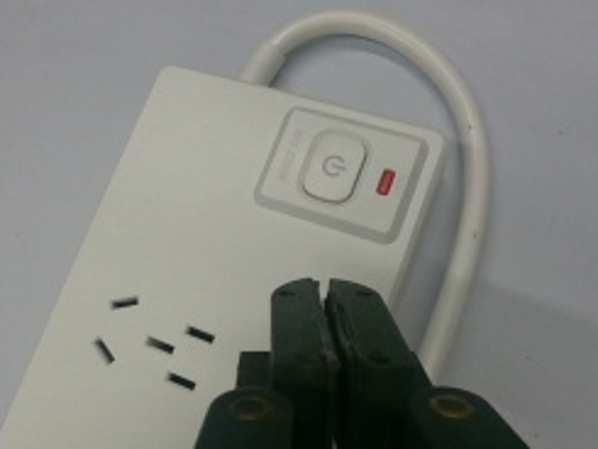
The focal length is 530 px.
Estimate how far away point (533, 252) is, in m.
0.143
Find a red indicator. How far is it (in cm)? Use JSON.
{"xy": [384, 184], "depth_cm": 13.0}
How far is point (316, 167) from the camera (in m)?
0.134
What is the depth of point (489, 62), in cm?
15.6
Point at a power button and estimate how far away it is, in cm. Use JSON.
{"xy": [338, 150], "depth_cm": 13.3}
